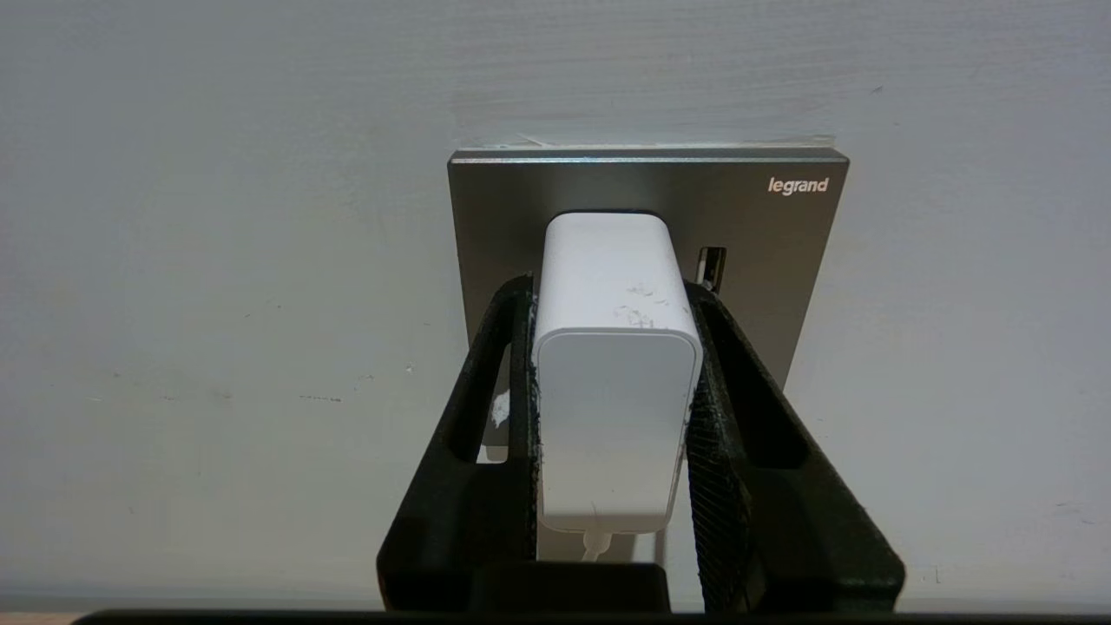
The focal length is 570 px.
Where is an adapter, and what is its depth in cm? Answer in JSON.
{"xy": [616, 365], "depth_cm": 9.8}
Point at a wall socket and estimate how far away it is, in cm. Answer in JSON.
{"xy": [763, 233], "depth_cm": 13.9}
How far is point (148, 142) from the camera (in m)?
0.141
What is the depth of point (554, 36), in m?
0.127
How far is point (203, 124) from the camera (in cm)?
13.8
